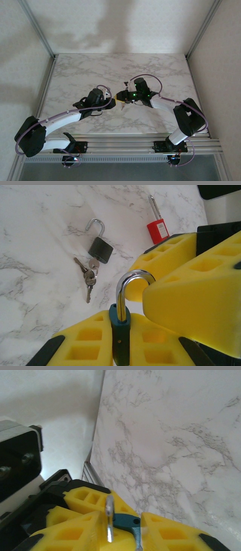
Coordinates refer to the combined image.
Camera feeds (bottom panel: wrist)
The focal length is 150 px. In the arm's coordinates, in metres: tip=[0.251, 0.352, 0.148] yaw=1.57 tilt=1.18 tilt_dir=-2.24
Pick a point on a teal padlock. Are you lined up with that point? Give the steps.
Teal padlock: at (125, 521)
Going straight down, the gripper lands at: (234, 507)
Gap right in the image ≈ -0.009 m
Gap up in the image ≈ -0.004 m
Image right, in the arm's axes = (cos(yaw), sin(yaw)) = (cos(1.57), sin(1.57)) = (0.001, 1.000)
Image up, in the arm's axes = (-sin(yaw), cos(yaw)) = (-1.000, 0.001)
Move = gap right × image right + gap up × image up = -0.009 × (0.001, 1.000) + (-0.004) × (-1.000, 0.001) = (0.004, -0.009) m
Goal = tip + move = (0.251, 0.352) + (0.004, -0.009) = (0.255, 0.343) m
Distance to move = √(0.004² + (-0.009)²) = 0.010 m
Lined up (within 0.02 m)? 0.010 < 0.02, so yes
